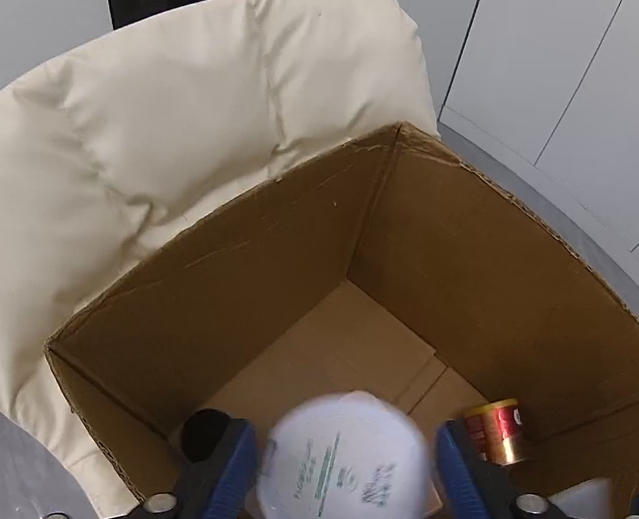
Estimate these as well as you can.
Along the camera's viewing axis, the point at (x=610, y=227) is 41.6 inches out.
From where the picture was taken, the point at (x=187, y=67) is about 10.2 inches away.
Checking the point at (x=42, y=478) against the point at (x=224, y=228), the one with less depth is the point at (x=224, y=228).
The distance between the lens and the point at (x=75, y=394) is 5.4 inches.
